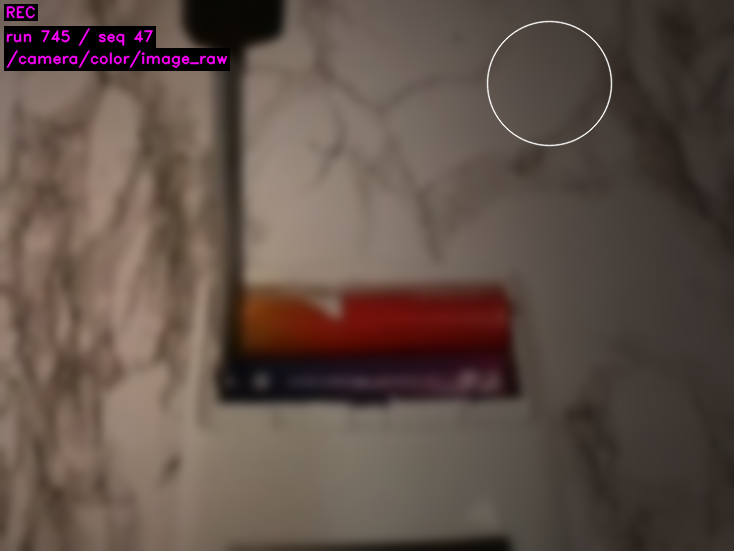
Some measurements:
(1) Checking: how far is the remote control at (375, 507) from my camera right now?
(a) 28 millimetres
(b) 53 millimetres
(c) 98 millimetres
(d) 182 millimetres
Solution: c
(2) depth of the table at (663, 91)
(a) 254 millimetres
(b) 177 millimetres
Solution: a
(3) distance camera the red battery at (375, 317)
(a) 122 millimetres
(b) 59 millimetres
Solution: a
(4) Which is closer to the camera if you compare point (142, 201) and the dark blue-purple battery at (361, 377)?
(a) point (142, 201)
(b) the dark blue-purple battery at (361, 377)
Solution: b
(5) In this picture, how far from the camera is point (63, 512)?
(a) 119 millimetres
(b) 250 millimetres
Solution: b
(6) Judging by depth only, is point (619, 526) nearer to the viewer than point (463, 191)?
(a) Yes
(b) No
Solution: a
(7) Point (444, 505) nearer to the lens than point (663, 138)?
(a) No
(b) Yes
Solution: b
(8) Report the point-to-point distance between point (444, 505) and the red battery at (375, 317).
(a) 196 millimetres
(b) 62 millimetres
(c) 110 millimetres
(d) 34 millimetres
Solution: d
